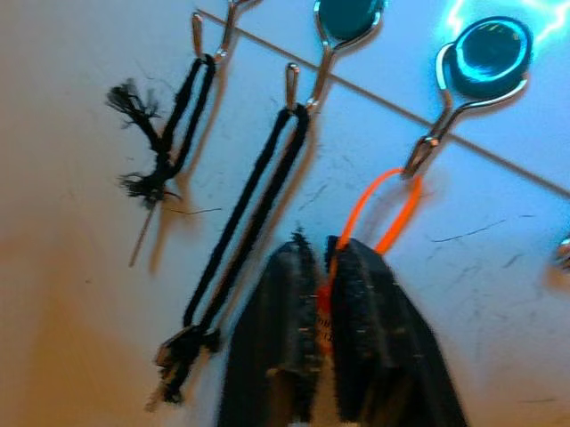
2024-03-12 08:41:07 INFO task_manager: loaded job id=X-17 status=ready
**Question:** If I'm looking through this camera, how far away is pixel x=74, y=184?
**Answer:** 17.8 cm.

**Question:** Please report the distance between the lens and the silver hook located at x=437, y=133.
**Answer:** 9.8 cm.

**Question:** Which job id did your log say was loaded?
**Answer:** X-17

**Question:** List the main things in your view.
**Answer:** Metal wire hooks, teal discs, black cord loops, an orange loop, gripper jaws

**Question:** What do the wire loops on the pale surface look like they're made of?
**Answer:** They look like they're made of shiny metal.

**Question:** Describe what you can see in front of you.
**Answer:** A pale, scuffed surface has several metal wire pieces on it, some with round teal parts. Loops of black cord hang from two of them and an orange loop hangs from another. My dark gripper jaws are around the lower end of the orange loop.

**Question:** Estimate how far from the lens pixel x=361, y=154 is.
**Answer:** 10.9 cm.

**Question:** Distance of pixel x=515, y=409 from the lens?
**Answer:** 9.0 cm.

